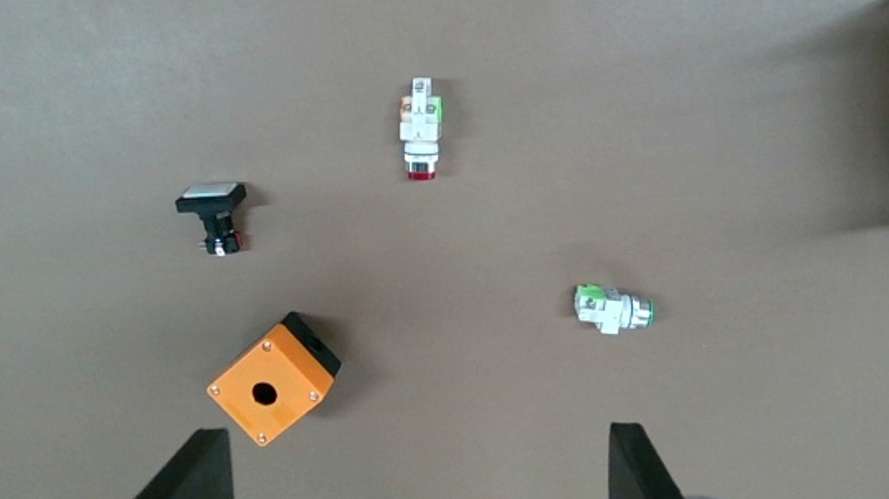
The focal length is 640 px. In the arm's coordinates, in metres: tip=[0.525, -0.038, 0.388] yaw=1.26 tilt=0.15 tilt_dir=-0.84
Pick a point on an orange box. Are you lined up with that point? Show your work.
Orange box: pixel (278, 382)
Going straight down, the gripper lands at: (487, 170)
Gap right in the image ≈ -0.176 m
Gap up in the image ≈ -0.169 m
Image right, in the arm's axes = (cos(yaw), sin(yaw)) = (cos(1.26), sin(1.26)) = (0.306, 0.952)
Image up, in the arm's axes = (-sin(yaw), cos(yaw)) = (-0.952, 0.306)
Move = gap right × image right + gap up × image up = -0.176 × (0.306, 0.952) + (-0.169) × (-0.952, 0.306) = (0.107, -0.219) m
Target = tip + move = (0.525, -0.038) + (0.107, -0.219) = (0.632, -0.257) m
Distance to move = √(0.107² + (-0.219)²) = 0.244 m
Lined up (within 0.02 m)? 0.244 ≥ 0.02, so no
